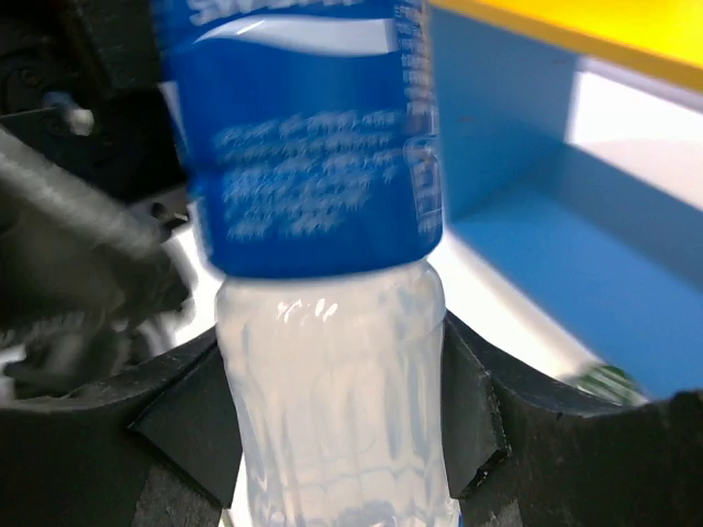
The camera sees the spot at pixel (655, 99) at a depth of 22.1 in.
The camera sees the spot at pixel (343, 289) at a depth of 3.4 in.
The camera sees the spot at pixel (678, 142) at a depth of 20.0 in.
